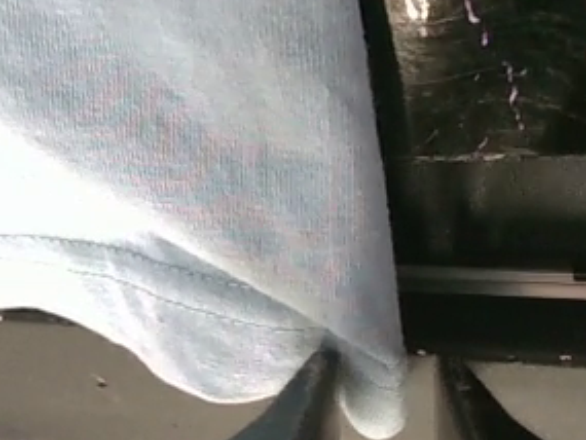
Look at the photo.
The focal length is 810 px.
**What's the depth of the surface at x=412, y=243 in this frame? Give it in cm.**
13.5 cm.

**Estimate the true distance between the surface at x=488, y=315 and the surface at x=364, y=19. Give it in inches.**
2.3 in.

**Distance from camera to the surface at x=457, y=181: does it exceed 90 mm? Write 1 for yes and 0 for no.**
1

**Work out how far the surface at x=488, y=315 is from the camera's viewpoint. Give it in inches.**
5.5 in.

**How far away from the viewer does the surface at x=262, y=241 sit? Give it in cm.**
13.6 cm.

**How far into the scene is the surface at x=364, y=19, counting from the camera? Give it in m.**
0.106 m.

